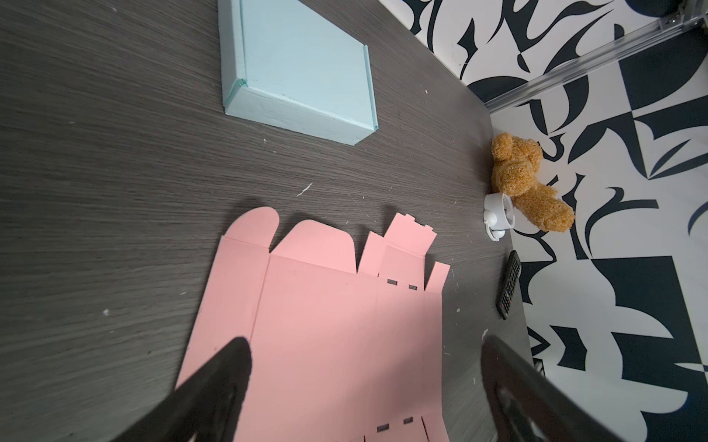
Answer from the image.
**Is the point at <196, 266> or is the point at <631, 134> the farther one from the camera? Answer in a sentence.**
Measured from the camera, the farther of the point at <196, 266> and the point at <631, 134> is the point at <631, 134>.

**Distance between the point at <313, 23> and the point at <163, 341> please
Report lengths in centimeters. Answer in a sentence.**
The estimated distance from the point at <163, 341> to the point at <313, 23> is 27.5cm.

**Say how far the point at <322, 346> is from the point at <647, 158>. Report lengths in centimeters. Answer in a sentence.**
The Euclidean distance from the point at <322, 346> to the point at <647, 158> measures 81.8cm.

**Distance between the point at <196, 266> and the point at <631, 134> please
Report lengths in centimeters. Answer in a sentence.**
distance from the point at <196, 266> to the point at <631, 134> is roughly 90.3cm

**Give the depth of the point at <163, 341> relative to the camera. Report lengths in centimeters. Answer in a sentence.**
The point at <163, 341> sits 15.9cm from the camera.

